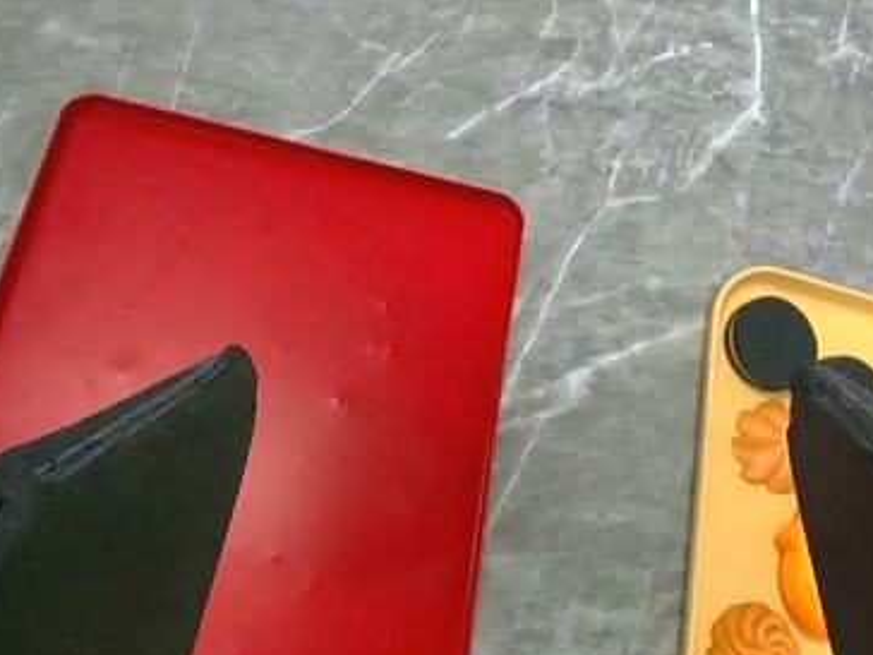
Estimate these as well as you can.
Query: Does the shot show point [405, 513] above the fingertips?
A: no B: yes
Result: A
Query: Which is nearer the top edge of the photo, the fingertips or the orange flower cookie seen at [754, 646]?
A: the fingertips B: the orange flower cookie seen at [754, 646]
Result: A
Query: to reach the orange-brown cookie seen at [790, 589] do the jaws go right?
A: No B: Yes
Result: B
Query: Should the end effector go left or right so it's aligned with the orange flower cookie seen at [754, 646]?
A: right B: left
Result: A
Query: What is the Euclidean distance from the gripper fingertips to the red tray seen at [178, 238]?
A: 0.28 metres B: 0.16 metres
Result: A
